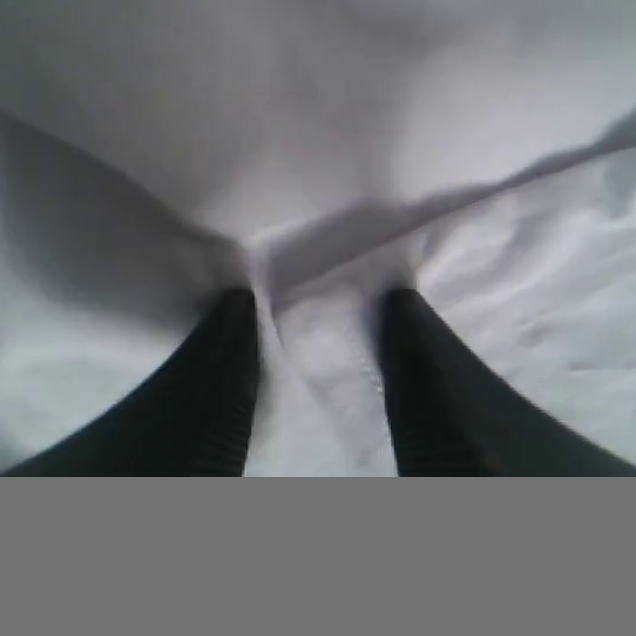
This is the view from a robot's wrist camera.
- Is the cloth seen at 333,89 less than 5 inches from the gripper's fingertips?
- Yes
